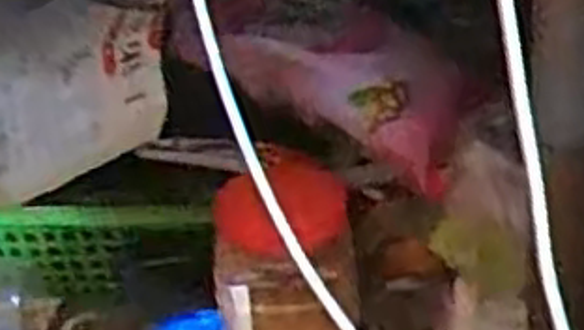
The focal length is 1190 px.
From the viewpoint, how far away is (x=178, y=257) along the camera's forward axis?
75.2 cm

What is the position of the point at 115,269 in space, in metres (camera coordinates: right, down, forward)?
(-0.114, 0.067, 0.767)

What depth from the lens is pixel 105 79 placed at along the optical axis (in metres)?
0.697

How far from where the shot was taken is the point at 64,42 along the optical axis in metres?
0.744

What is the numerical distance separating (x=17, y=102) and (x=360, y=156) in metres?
0.223

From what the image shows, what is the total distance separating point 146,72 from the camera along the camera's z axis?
675mm

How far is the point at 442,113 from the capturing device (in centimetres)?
75.6

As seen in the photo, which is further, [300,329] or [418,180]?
[418,180]

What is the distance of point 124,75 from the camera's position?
689 mm

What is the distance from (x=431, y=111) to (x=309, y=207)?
0.483 ft

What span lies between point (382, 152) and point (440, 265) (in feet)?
0.309

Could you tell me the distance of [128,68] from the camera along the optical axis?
687 mm

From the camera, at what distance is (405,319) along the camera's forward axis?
2.370 feet

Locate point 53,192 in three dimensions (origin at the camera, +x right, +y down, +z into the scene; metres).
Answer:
(-0.146, 0.017, 0.728)

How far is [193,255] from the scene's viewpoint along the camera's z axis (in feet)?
2.463

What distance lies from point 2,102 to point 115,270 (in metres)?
0.131

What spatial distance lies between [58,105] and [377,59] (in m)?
0.204

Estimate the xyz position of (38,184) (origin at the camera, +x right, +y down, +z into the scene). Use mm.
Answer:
(-156, 12, 734)

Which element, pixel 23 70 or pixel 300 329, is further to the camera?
pixel 23 70

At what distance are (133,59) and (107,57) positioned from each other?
0.064 feet
